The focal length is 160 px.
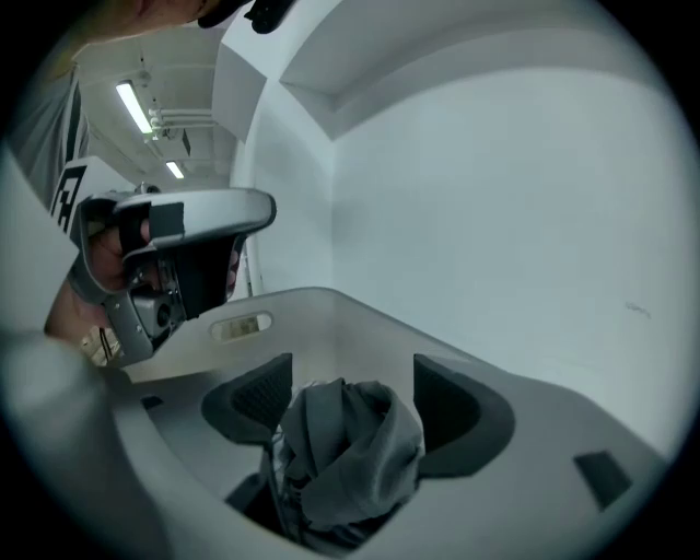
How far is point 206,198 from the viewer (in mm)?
65

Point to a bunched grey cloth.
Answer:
(351,448)

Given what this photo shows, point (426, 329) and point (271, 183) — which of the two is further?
point (271, 183)

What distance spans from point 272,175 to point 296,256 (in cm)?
19.4

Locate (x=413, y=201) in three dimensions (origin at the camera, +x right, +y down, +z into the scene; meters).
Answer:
(0.105, -0.126, 0.246)

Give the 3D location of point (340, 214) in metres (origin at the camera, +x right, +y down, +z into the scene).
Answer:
(-0.022, -0.160, 0.396)

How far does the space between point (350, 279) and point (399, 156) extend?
28.6 centimetres

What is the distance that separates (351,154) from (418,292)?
33.4 cm

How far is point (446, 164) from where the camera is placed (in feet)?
0.625

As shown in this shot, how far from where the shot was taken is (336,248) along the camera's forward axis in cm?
43.4

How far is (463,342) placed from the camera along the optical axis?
0.220m

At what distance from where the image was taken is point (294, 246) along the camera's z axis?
0.380 m

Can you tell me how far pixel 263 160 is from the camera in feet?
0.941

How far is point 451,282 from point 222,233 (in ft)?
0.881

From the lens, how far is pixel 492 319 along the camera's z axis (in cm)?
18.2

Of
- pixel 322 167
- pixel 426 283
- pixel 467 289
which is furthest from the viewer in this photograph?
pixel 322 167

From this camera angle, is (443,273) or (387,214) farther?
(387,214)

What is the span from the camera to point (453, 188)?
7.61 inches
